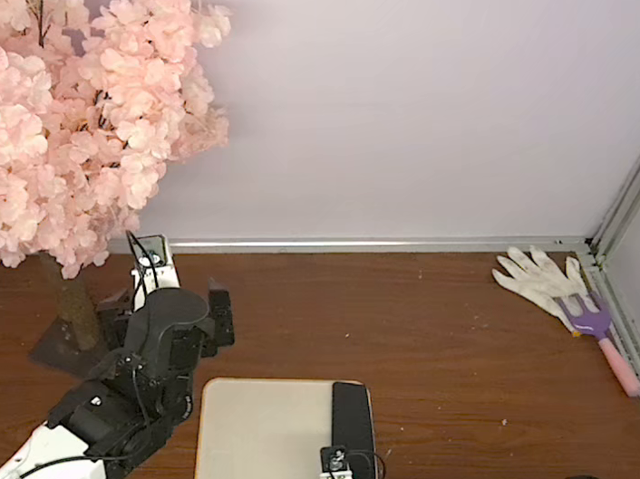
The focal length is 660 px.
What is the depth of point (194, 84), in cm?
87.7
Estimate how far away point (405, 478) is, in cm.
94.1
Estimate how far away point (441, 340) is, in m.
1.10
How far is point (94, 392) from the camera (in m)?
0.57
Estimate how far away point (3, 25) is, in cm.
76.3
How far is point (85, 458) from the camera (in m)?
0.51
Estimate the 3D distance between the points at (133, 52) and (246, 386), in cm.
52.6
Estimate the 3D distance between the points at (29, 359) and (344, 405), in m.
0.52
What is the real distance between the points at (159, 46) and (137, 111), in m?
0.07
